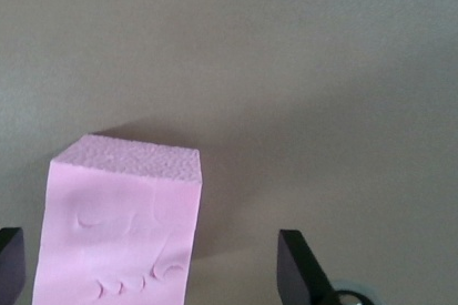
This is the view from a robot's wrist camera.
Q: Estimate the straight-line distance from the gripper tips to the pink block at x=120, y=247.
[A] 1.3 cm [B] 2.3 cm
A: A
